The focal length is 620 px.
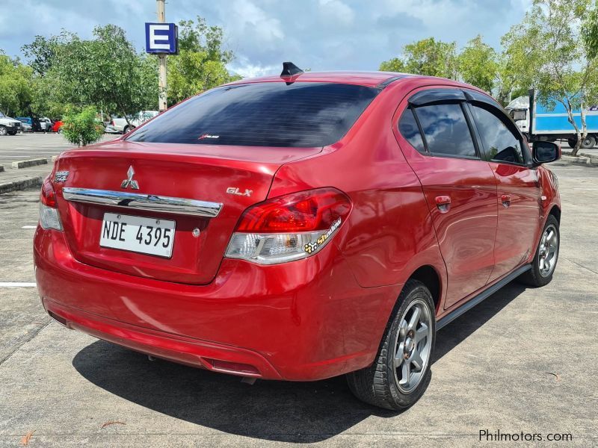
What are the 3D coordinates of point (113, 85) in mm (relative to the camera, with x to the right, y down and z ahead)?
(-5395, -4027, 18125)

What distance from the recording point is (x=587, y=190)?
13883mm

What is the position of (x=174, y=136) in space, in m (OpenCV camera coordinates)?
(-0.64, -0.45, 3.22)

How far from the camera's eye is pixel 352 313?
263cm

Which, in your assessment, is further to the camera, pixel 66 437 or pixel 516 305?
pixel 516 305

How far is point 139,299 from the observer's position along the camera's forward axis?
8.78 feet

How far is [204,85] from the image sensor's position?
139ft

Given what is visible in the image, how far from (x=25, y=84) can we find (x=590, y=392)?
83273 millimetres

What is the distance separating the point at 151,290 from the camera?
264 cm

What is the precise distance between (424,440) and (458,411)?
14.8 inches

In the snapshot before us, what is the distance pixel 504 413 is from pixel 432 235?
0.96m

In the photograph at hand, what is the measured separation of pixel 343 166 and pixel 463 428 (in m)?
1.39

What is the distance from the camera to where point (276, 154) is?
105 inches

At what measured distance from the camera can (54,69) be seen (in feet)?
67.4

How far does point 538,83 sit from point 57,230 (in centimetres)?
2658

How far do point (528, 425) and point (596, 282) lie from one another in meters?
3.21

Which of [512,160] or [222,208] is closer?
[222,208]

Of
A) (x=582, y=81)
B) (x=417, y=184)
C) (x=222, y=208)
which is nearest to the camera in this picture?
(x=222, y=208)

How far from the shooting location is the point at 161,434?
2.87m

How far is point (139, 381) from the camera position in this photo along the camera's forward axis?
3.46m

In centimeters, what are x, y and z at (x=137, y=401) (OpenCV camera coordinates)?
(-83, 92, 322)

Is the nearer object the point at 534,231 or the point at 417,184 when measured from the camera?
the point at 417,184

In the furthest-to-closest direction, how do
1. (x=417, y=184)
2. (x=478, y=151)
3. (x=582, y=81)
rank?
(x=582, y=81) > (x=478, y=151) > (x=417, y=184)
